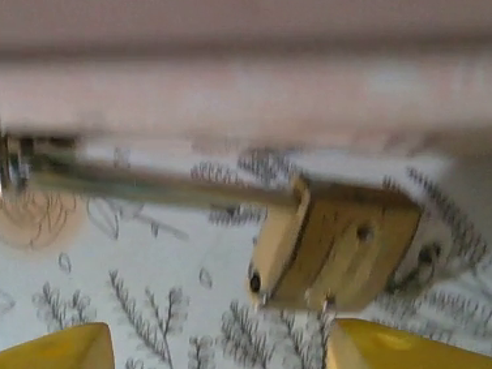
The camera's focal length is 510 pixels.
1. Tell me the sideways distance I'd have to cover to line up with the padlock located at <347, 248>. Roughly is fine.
right 1 inch
